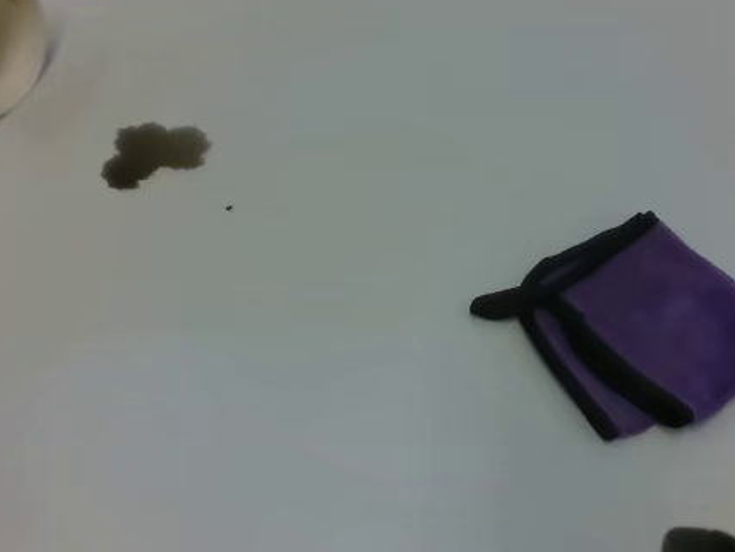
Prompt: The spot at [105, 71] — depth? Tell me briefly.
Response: The depth of the spot at [105, 71] is 26.2 inches.

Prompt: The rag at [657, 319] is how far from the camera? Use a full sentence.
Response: The distance from the camera to the rag at [657, 319] is 21.5 inches.

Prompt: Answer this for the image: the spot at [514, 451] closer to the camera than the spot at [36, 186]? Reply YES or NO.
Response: YES

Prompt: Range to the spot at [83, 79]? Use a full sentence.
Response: From the lens, the spot at [83, 79] is about 26.1 inches away.

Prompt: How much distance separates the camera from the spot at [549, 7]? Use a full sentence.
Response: The distance from the camera to the spot at [549, 7] comes out to 27.6 inches.

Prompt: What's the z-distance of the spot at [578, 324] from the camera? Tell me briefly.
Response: The scene depth at the spot at [578, 324] is 21.4 inches.

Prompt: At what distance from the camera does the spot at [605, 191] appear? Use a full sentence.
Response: The spot at [605, 191] lies at roughly 24.0 inches from the camera.

